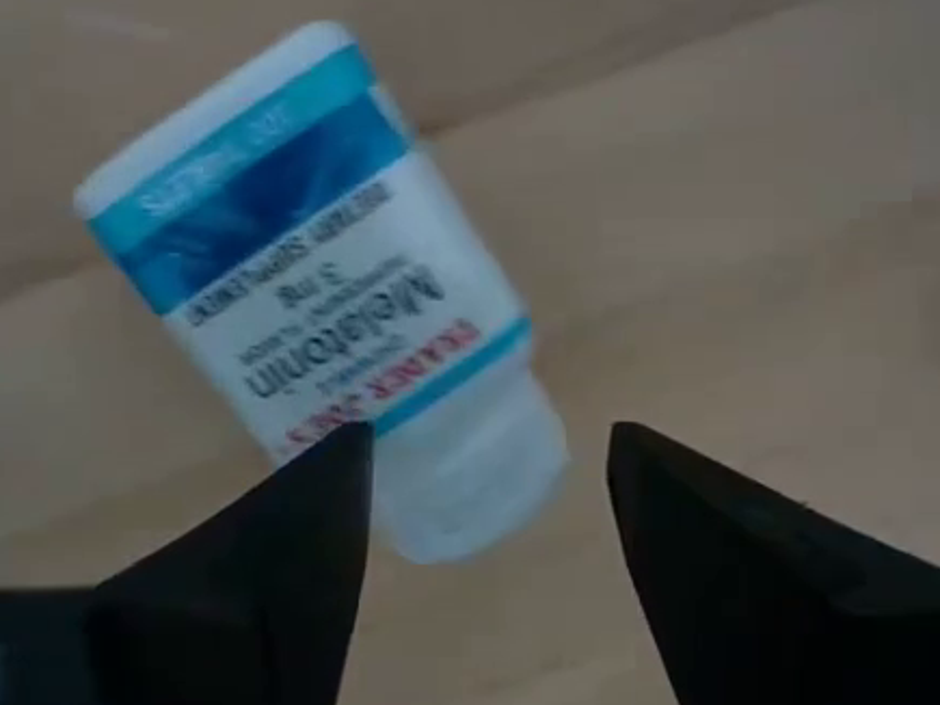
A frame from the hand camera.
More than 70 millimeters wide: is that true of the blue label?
no
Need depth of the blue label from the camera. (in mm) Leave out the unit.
109
